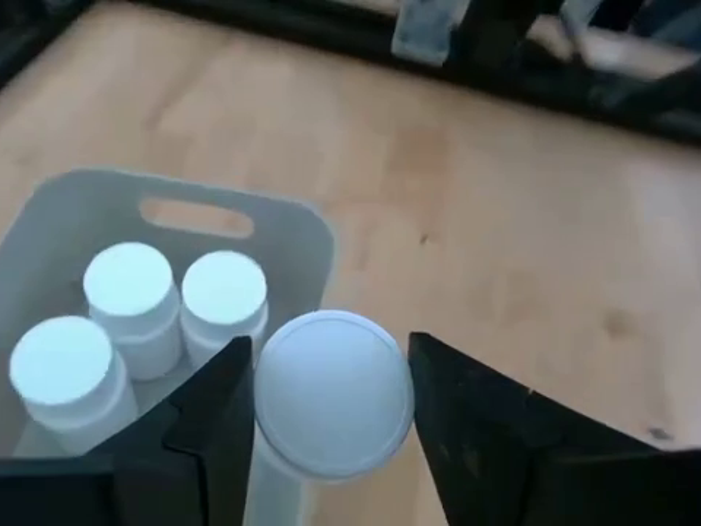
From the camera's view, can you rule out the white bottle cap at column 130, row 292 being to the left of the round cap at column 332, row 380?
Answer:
no
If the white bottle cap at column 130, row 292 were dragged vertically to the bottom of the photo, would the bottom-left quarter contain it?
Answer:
yes
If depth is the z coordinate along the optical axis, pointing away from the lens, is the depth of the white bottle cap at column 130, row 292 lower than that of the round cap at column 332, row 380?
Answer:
no
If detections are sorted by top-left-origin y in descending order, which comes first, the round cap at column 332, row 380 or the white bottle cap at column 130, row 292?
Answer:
the round cap
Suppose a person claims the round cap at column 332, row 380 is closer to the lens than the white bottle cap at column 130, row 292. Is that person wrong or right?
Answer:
right
